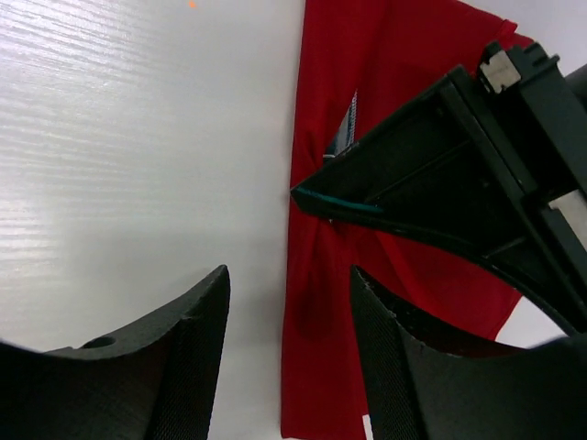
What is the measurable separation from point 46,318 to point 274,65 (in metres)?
0.144

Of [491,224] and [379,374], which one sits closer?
[379,374]

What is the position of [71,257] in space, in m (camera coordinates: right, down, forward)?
(-0.086, 0.014, 0.139)

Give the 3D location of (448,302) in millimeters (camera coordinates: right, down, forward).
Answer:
(105, 55, 239)

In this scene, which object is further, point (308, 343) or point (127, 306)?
point (308, 343)

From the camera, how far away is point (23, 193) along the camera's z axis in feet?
0.420

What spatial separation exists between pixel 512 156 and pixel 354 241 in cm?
9.7

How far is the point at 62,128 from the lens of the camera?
13.0 centimetres

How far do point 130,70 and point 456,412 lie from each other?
0.150 meters

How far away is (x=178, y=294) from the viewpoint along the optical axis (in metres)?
0.162

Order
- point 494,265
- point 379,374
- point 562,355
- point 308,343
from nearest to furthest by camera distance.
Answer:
point 562,355 → point 379,374 → point 494,265 → point 308,343

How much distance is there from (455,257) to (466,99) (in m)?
0.139

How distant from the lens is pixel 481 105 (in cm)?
11.7

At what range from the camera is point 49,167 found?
0.130 metres

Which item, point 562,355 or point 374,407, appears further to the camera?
point 374,407

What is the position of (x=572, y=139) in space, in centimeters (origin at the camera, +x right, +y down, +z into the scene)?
(7.9, -2.3, 10.0)

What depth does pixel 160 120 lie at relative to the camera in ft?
0.480

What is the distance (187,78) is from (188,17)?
0.024m

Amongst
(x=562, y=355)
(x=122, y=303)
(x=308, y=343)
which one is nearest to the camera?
(x=562, y=355)

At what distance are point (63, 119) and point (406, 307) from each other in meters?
0.134

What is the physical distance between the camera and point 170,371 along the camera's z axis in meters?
0.075

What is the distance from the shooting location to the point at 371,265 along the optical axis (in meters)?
0.209

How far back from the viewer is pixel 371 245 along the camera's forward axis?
207 mm
